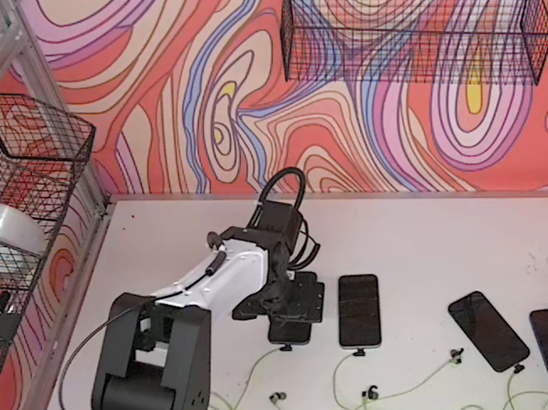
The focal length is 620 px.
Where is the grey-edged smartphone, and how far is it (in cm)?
(357, 293), 107.5 cm
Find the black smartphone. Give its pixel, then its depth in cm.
(499, 345), 101.6 cm
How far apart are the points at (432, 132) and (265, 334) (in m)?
0.488
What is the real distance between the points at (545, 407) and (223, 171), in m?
0.740
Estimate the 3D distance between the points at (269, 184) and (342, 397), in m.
0.342
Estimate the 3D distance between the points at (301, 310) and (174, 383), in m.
0.367
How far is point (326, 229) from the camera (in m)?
1.291
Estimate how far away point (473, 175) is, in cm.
124.2
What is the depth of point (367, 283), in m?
1.083
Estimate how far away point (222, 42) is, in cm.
101.8
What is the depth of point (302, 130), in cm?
114.9
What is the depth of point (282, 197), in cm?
127.0
